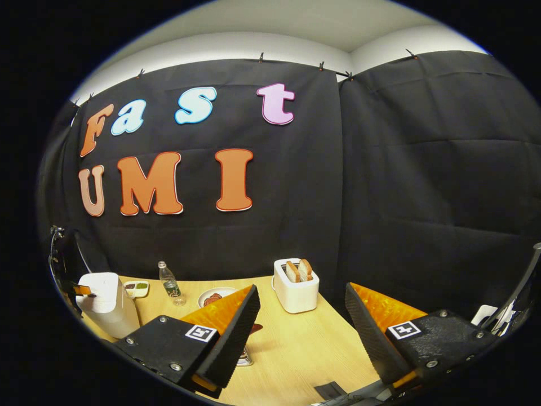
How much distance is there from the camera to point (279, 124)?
778 millimetres

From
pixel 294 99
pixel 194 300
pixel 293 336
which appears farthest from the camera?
pixel 294 99

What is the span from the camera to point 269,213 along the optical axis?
831 mm

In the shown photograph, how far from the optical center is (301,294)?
1.630ft

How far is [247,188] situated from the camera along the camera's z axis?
0.793m

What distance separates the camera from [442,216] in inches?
16.51

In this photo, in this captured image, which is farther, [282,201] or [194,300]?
[282,201]

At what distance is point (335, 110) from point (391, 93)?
33.3cm

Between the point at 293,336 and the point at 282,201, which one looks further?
the point at 282,201

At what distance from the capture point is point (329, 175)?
2.819 feet

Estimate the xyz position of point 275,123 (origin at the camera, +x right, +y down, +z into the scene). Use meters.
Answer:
(0.012, -0.417, 0.774)

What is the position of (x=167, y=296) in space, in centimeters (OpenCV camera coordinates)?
(-48.4, 45.2, 60.6)

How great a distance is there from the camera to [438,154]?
426 millimetres

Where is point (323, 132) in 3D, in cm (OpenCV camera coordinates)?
(25.5, -40.5, 82.5)

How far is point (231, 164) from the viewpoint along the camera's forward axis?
0.761 m

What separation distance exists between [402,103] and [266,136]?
2.176ft

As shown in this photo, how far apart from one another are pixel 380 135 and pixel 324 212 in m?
0.519

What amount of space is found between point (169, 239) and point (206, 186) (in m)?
0.339

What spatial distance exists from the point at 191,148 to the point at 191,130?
0.306 feet

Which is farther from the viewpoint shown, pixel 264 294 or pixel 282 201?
pixel 282 201

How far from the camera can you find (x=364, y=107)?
73.5 centimetres

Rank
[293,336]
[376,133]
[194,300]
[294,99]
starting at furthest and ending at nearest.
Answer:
[294,99]
[376,133]
[194,300]
[293,336]

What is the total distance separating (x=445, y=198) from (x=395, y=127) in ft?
1.347
